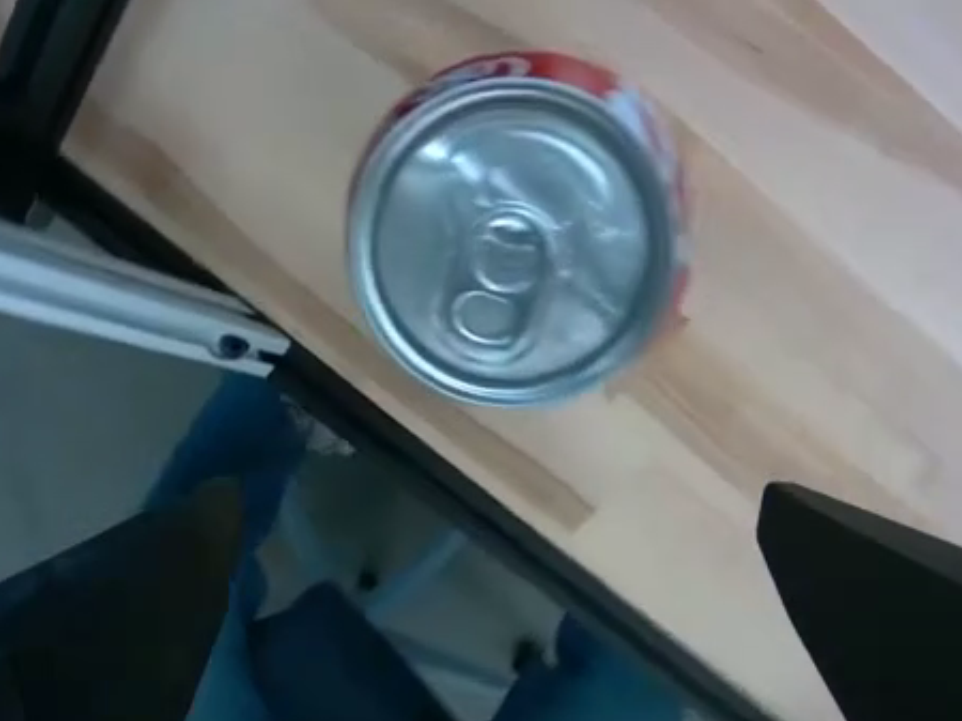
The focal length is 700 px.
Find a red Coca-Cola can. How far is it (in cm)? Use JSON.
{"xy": [522, 251], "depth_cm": 12.5}
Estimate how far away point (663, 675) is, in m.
0.283
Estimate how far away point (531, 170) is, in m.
0.121
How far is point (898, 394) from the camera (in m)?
0.231
